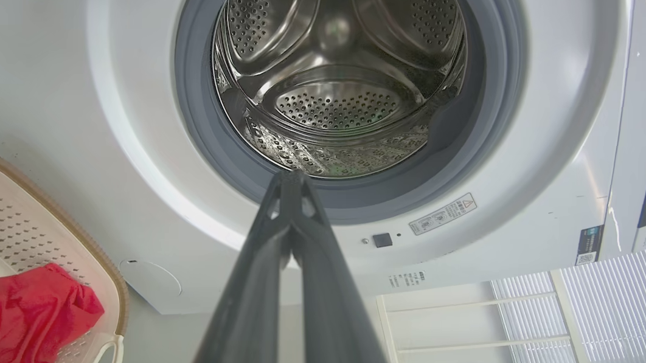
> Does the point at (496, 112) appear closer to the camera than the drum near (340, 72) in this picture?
Yes
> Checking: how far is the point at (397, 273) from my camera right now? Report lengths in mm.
436 mm
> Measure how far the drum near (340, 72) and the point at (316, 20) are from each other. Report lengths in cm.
12.5 cm
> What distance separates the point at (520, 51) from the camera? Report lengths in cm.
27.3 cm
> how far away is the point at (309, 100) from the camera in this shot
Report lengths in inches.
28.5 in
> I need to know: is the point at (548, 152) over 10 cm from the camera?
Yes
